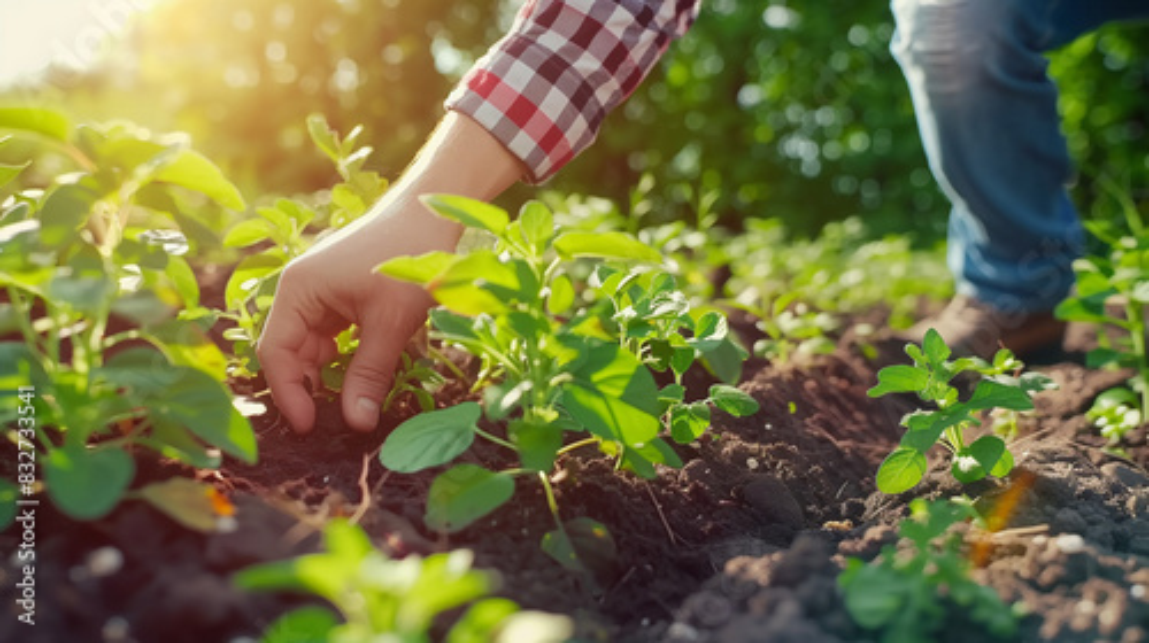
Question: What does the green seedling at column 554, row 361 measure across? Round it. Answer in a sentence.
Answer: The span of the green seedling at column 554, row 361 from edge to edge is 9 inches.

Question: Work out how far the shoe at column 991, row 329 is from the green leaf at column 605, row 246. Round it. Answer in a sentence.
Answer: A straight line from the shoe at column 991, row 329 to the green leaf at column 605, row 246 would be 33 inches long.

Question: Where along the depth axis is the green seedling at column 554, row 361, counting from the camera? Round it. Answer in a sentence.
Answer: Looking through the camera, the green seedling at column 554, row 361 is about 38 inches away.

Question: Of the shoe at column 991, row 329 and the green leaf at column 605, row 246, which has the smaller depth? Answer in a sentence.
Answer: The shoe at column 991, row 329 and the green leaf at column 605, row 246 differ in depth, and the closer of them is the green leaf.

